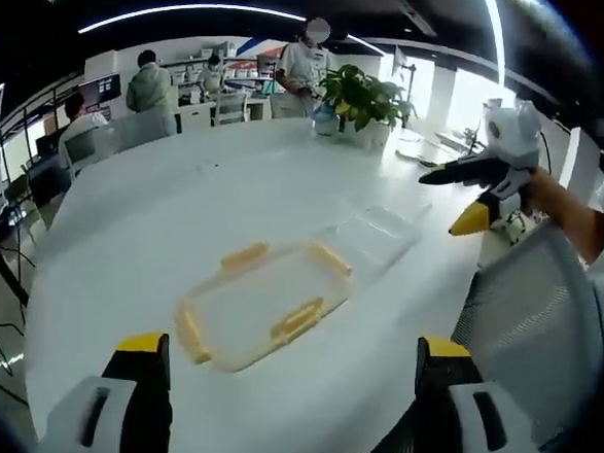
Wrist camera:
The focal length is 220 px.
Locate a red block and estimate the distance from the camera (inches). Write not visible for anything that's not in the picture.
not visible
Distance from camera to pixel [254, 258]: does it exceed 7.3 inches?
yes
